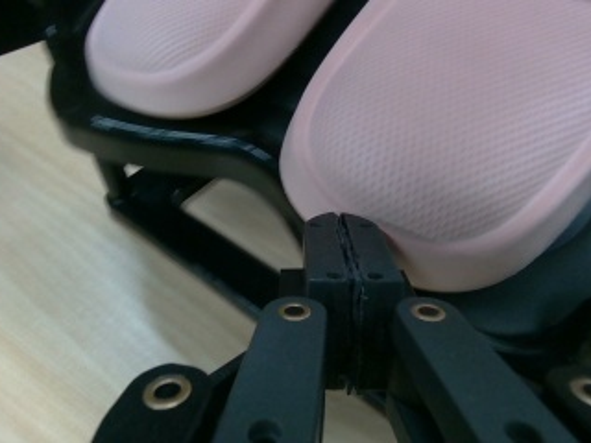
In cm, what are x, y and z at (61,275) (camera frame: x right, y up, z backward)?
(-14.2, -3.3, -24.7)

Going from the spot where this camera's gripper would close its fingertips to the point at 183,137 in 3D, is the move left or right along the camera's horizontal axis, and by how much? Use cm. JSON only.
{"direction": "left", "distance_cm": 5.6}

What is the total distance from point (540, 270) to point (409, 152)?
0.056 meters

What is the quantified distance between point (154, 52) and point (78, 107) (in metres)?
0.047

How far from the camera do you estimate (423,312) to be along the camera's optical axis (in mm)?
72

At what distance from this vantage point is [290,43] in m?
0.156

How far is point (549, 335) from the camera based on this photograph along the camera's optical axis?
0.111 metres

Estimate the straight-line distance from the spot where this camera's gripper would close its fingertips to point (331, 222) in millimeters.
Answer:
8

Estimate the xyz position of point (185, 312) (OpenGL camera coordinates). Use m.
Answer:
(-0.063, -0.053, -0.232)

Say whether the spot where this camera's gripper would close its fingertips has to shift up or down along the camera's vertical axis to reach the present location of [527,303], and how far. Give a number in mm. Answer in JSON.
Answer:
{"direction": "down", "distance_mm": 19}

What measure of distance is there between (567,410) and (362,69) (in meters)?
0.119

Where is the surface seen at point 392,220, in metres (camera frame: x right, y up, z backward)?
(0.026, 0.000, -0.106)

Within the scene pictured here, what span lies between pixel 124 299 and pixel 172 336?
0.040 metres

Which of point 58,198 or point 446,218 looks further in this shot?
point 58,198

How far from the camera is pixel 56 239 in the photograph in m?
0.266

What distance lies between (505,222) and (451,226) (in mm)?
28

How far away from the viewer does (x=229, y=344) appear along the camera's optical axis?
0.220 m

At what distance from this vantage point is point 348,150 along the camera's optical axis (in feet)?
0.388

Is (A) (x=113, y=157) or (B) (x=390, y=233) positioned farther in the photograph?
(A) (x=113, y=157)

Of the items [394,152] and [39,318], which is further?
[39,318]

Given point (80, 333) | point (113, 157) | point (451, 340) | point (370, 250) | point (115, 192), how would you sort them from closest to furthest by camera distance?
1. point (451, 340)
2. point (370, 250)
3. point (113, 157)
4. point (80, 333)
5. point (115, 192)

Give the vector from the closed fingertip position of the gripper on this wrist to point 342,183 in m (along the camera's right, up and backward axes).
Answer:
(0.002, 0.017, -0.004)

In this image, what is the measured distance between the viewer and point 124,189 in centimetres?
26.9

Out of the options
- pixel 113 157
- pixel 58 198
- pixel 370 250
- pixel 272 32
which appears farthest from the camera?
pixel 58 198

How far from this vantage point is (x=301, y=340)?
63 mm

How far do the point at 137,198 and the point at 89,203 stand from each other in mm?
42

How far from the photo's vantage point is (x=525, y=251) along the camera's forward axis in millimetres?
115
